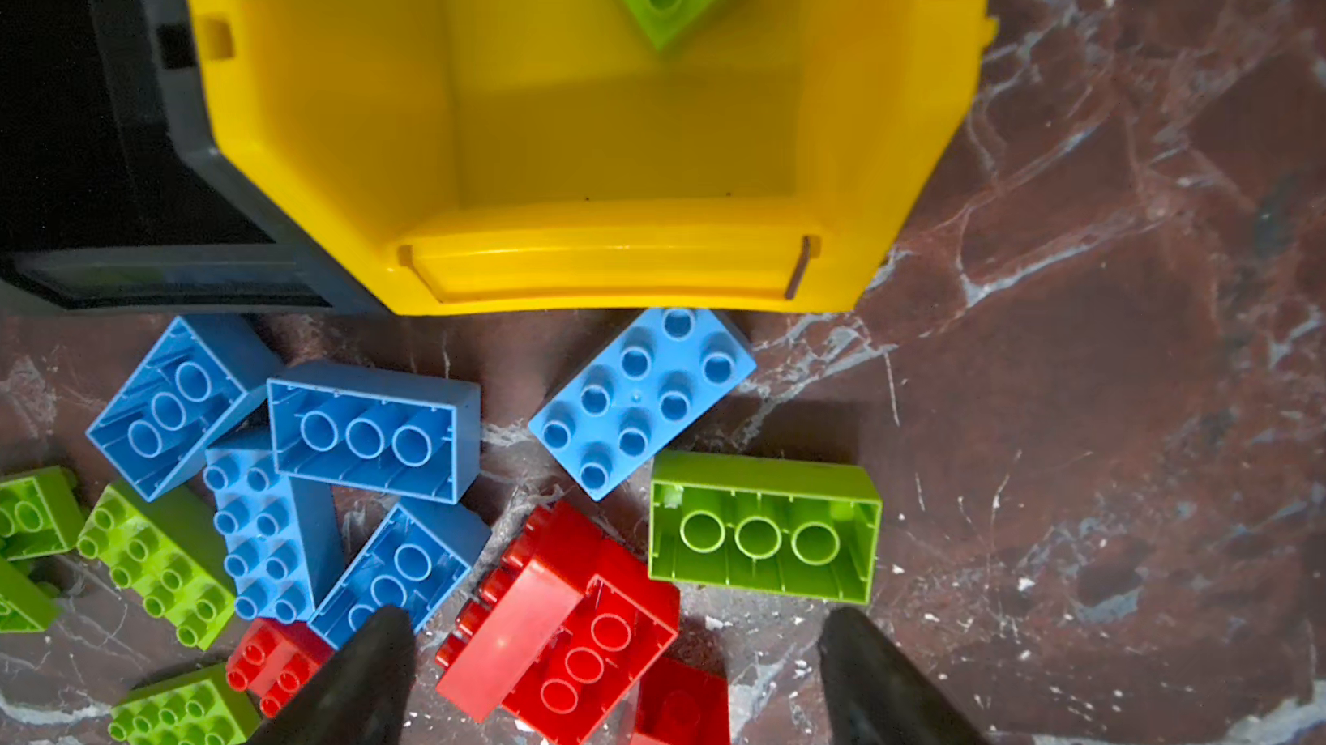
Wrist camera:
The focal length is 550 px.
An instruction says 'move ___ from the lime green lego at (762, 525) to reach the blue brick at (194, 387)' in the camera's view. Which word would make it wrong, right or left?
right
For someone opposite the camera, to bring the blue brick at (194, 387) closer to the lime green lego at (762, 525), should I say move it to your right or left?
left
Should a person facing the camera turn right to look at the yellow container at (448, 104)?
yes
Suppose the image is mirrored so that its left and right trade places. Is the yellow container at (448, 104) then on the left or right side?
right
